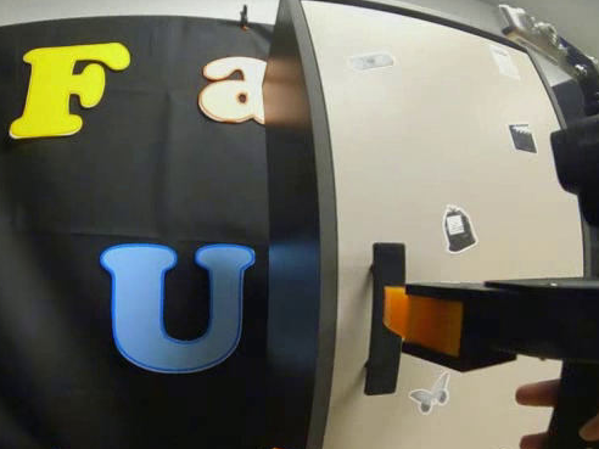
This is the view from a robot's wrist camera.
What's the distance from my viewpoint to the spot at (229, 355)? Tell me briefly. It's 74.1 cm away.
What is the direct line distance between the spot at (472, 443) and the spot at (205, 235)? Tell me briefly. ~64.5 cm
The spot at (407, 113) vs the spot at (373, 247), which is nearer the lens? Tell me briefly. That's the spot at (373, 247).
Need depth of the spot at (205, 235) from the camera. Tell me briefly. I'd estimate 78.1 cm.
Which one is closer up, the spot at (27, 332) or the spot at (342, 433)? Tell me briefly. The spot at (342, 433), by the look of it.
